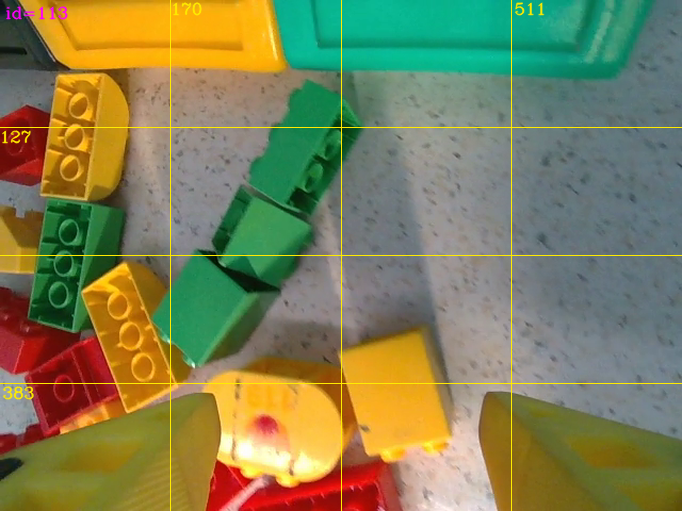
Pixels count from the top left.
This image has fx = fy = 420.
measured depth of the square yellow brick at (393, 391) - 0.15 meters
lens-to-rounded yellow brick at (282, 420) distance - 0.16 meters
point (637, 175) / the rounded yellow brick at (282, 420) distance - 0.16 meters
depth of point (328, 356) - 0.19 meters
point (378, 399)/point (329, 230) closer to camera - point (378, 399)
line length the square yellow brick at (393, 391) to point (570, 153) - 0.12 meters
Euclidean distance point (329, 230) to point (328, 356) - 0.06 meters
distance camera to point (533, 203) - 0.17 meters
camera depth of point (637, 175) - 0.16 meters
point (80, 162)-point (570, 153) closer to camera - point (570, 153)
